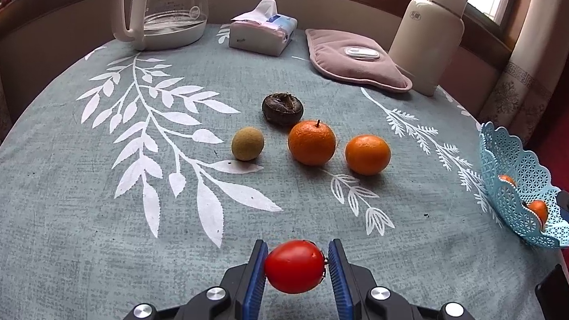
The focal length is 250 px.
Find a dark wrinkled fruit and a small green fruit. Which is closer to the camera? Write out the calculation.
Dark wrinkled fruit: at (281, 109), depth ≈ 23.0 cm
Small green fruit: at (247, 143), depth ≈ 19.0 cm
Compare the depths: 19.0 < 23.0
Answer: small green fruit
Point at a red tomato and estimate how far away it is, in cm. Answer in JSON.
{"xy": [294, 267], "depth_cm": 10.4}
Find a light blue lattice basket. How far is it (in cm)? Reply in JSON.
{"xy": [503, 154], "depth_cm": 29.6}
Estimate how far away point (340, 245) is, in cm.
11.4
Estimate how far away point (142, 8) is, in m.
0.263
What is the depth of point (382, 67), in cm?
34.8
